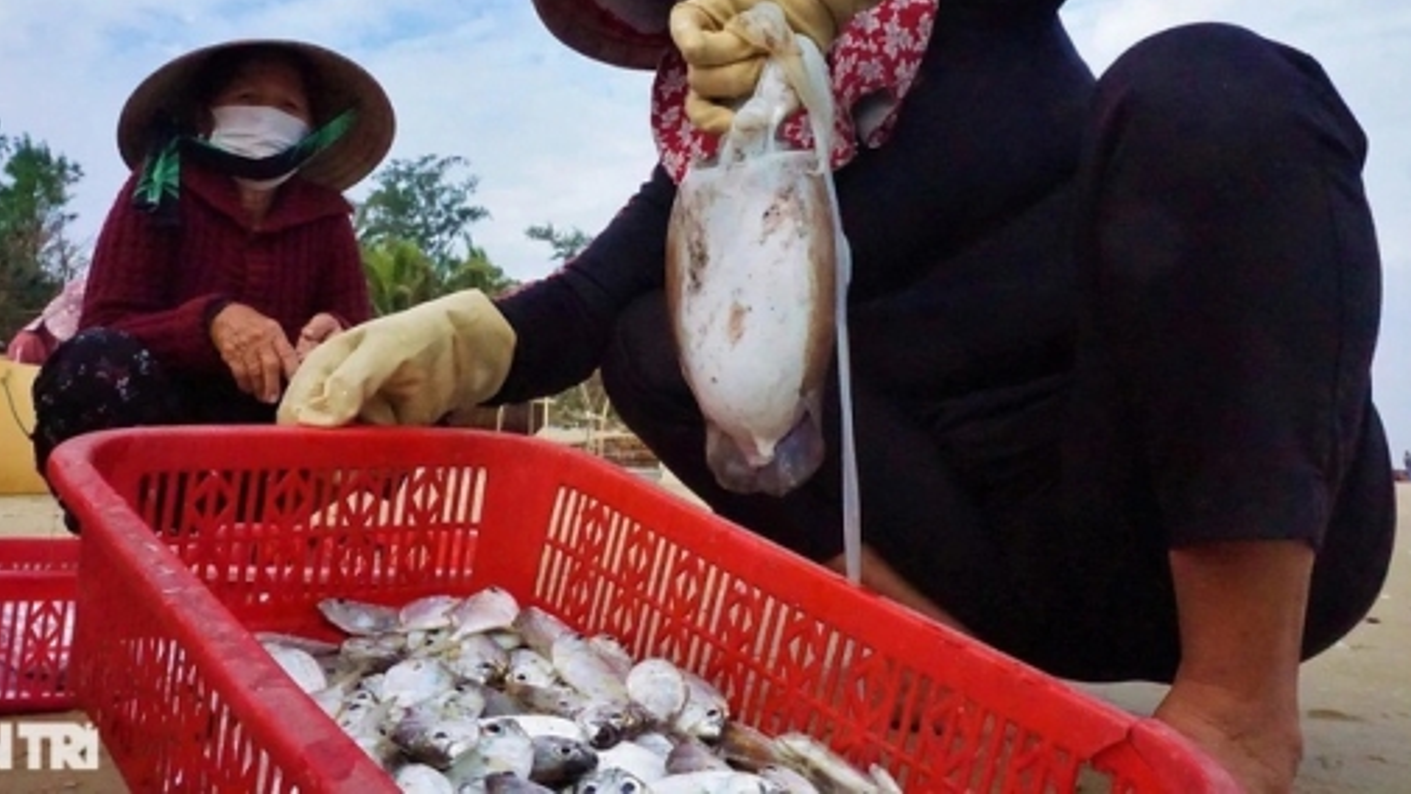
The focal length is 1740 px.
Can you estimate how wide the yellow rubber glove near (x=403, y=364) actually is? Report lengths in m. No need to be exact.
0.1 meters
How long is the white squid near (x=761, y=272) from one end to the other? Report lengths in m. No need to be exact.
0.3 meters
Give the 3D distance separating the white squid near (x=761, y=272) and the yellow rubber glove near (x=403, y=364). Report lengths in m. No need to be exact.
0.5 meters
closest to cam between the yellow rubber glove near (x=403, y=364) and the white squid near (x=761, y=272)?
The white squid
